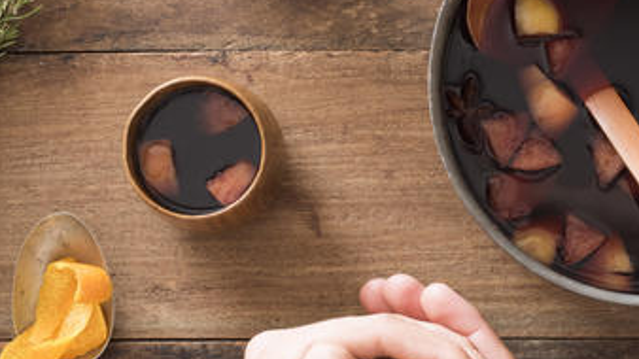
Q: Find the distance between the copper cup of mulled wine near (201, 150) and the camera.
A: 67.0 cm
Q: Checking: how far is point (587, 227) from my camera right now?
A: 63.8 cm
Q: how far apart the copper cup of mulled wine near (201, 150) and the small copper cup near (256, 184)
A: 3.4 cm
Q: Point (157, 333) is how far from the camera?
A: 70.3 cm
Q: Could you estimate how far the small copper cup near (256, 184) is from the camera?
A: 65.6 cm
